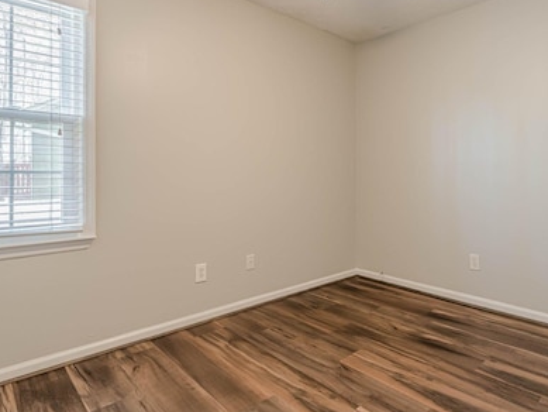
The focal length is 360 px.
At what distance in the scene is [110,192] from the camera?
2.48 m

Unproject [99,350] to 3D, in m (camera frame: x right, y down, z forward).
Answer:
(-1.03, 0.86, 2.49)

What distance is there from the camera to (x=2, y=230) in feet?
7.11

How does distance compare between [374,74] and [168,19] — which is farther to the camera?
[374,74]

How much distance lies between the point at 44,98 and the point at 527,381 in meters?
3.06

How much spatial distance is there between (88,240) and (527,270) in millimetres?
3045

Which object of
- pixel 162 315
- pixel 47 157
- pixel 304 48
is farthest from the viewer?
pixel 304 48

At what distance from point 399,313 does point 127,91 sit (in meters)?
2.53

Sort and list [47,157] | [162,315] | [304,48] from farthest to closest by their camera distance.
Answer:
[304,48] → [162,315] → [47,157]

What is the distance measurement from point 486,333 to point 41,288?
2.77 meters

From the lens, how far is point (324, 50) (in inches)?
136

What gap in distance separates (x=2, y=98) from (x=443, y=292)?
338 centimetres

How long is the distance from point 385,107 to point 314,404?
2.72m

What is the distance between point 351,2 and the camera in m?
2.76

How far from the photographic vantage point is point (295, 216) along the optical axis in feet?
11.2

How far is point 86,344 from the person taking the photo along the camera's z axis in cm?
246

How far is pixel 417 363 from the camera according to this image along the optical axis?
2.10m

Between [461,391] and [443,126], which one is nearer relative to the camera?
[461,391]

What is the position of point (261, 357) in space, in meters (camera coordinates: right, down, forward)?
(-0.05, 0.90, 2.31)

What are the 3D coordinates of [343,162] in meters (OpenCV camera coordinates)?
(0.75, -0.46, 3.74)

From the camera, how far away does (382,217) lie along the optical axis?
363 cm

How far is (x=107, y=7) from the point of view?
2349 millimetres

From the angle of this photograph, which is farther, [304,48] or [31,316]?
[304,48]
